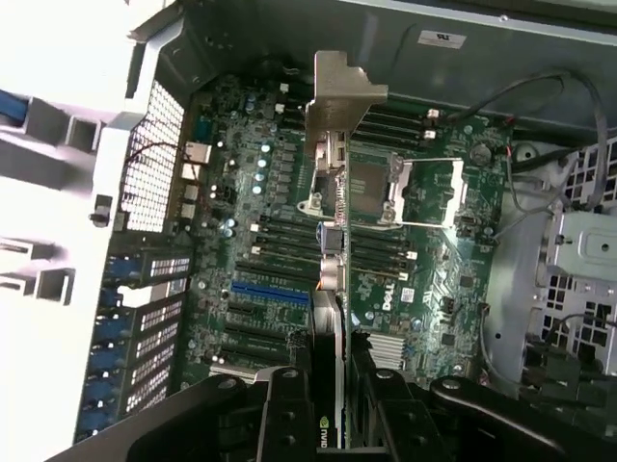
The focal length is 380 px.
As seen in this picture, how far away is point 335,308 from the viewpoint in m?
0.145

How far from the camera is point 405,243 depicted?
0.358 meters

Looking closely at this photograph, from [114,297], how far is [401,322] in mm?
249

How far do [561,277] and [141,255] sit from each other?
1.210ft

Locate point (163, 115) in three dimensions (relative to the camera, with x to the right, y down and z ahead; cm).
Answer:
(-11.4, -9.5, 29.8)

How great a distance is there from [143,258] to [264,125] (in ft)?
0.592

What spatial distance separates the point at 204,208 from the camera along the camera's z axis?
0.364 metres

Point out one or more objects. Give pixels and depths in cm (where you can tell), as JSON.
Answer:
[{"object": "motherboard", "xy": [425, 280], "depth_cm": 36.4}, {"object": "gpu", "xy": [332, 242]}]

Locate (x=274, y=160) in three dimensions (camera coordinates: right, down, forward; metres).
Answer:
(-0.032, -0.074, 0.371)

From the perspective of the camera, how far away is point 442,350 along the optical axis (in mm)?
361

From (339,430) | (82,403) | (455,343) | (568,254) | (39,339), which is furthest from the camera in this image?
(39,339)

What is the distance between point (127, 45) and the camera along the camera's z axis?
9.50 inches

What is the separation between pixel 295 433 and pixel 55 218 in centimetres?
41.0

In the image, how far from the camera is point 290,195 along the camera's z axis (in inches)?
14.55

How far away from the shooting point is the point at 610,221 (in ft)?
0.933

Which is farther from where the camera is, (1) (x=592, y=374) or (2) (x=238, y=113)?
(2) (x=238, y=113)

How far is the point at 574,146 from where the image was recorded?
0.378 metres

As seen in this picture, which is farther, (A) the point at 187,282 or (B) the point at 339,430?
(A) the point at 187,282
